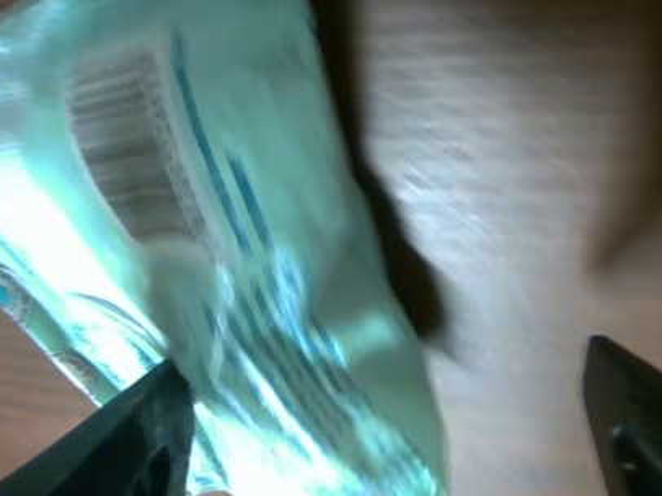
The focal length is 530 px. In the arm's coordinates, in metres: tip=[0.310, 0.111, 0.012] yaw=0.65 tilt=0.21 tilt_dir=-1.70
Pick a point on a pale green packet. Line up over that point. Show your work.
Pale green packet: pixel (126, 180)
Where the gripper would land: (372, 394)
Error right in the picture ≈ -0.033 m
Error up in the picture ≈ 0.045 m
Picture right, in the arm's axes = (cos(yaw), sin(yaw)) = (cos(0.65), sin(0.65)) = (0.796, 0.605)
Picture up, in the arm's axes = (-sin(yaw), cos(yaw)) = (-0.605, 0.796)
Move = error right * picture right + error up * picture up = -0.033 * (0.796, 0.605) + 0.045 * (-0.605, 0.796) = (-0.053, 0.016) m
Target = tip + move = (0.310, 0.111) + (-0.053, 0.016) = (0.257, 0.127) m
Length of the move = sqrt((-0.053)^2 + 0.016^2) = 0.055 m
Lined up already (within 0.02 m)? 0.055 >= 0.02, so no
